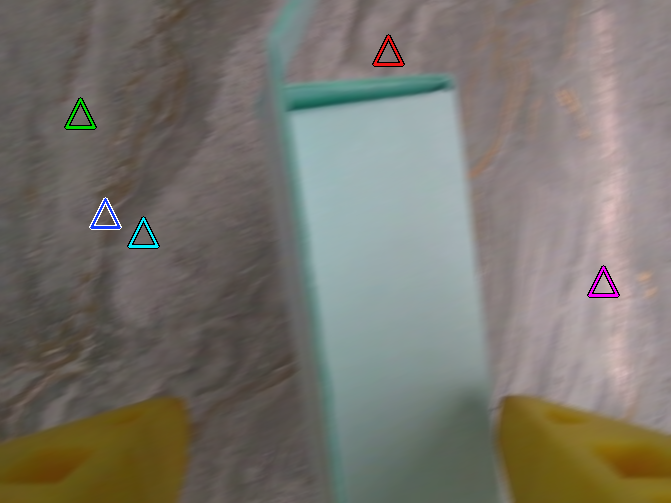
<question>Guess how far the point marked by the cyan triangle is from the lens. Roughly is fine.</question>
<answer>~21 cm</answer>
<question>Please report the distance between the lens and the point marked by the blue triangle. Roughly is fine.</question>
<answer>~21 cm</answer>
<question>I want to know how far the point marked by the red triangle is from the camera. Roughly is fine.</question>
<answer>~19 cm</answer>
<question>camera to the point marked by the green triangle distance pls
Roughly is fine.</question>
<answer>~20 cm</answer>
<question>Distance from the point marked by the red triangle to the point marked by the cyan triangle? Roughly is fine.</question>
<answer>~14 cm</answer>
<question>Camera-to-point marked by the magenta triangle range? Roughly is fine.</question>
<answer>~19 cm</answer>
